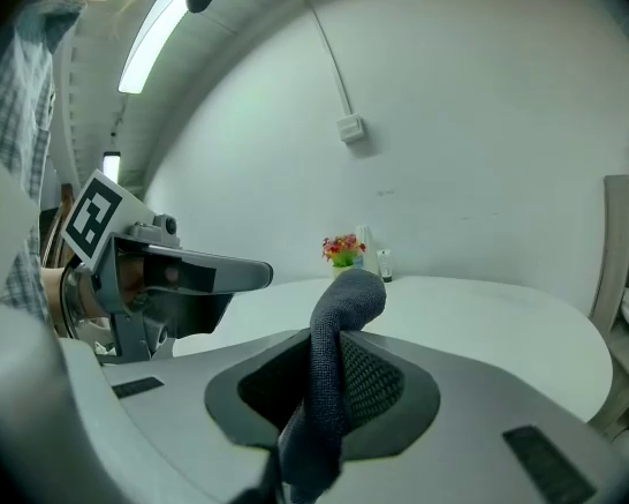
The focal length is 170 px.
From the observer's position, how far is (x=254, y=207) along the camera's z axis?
3.025 ft

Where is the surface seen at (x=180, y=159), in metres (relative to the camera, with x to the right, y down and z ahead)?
(-1.254, -0.836, 1.285)

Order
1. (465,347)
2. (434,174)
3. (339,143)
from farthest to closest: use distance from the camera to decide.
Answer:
(339,143)
(434,174)
(465,347)

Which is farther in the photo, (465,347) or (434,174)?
(434,174)

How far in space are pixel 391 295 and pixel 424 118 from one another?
0.621 meters

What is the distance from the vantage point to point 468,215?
0.458 meters

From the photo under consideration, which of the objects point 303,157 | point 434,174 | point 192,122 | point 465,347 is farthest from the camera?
point 192,122

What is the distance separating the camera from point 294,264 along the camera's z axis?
0.877 metres

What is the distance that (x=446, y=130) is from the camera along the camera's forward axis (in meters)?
0.420

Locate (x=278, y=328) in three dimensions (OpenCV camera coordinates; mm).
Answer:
(-107, 221, 484)

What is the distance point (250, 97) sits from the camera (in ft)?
2.504

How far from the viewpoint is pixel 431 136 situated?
1.481 ft

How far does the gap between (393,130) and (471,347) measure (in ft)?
2.217

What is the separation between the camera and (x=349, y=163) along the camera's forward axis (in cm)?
62.1

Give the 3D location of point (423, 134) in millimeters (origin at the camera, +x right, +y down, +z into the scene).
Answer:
(371, -407, 463)

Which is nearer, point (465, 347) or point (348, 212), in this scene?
point (465, 347)

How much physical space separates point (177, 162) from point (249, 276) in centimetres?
192.1

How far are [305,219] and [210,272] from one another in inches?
26.72

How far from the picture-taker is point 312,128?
65.1 centimetres

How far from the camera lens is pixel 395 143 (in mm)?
519

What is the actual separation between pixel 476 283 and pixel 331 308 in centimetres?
55.4

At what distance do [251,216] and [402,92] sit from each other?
915 mm

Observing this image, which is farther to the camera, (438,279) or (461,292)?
(438,279)
